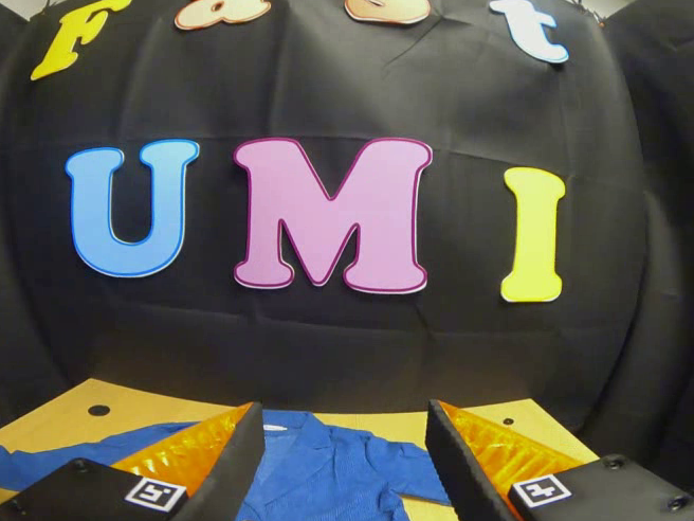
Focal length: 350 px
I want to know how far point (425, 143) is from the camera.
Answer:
around 61.6 centimetres
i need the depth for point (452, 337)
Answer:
around 63.4 centimetres
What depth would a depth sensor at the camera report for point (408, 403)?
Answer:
around 66.2 centimetres
